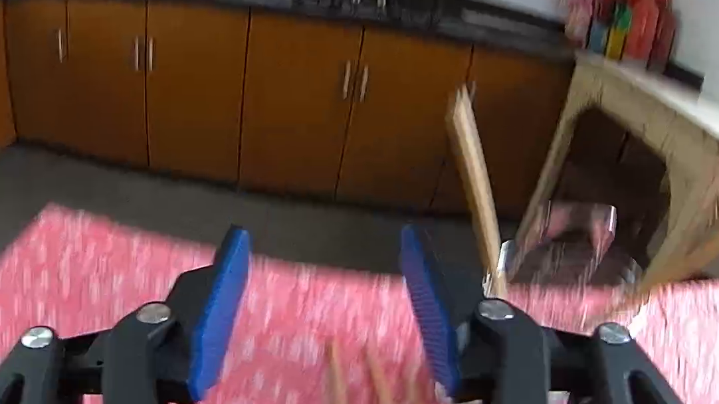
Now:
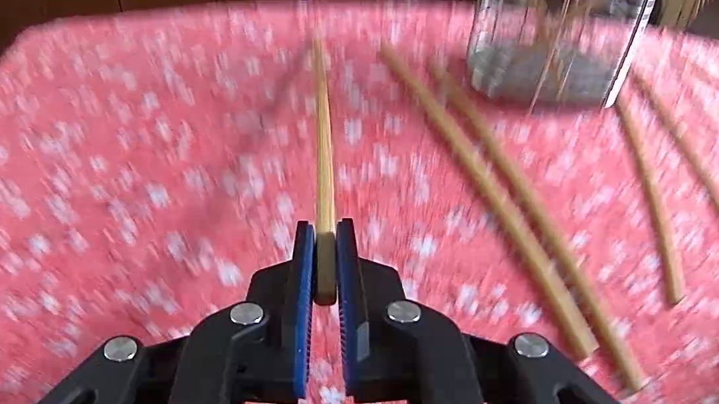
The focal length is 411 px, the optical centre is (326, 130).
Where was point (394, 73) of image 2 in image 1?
[369, 376]
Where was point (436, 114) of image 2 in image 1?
out of view
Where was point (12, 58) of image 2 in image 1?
[34, 243]
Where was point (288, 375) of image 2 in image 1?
on the gripper
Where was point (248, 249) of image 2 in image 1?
out of view
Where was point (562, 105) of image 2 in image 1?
out of view
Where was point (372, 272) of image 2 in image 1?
on the gripper
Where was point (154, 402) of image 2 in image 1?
on the gripper
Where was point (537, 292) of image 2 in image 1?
out of view
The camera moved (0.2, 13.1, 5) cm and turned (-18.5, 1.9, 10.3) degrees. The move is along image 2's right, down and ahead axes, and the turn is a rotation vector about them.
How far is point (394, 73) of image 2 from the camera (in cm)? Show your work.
Same point in image 1: (369, 376)
Lens distortion: too large to triangulate
Depth by eye ≈ 29.2 cm
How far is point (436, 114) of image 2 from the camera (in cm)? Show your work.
Same point in image 1: out of view, so can't triangulate
Depth by eye ≈ 25.3 cm
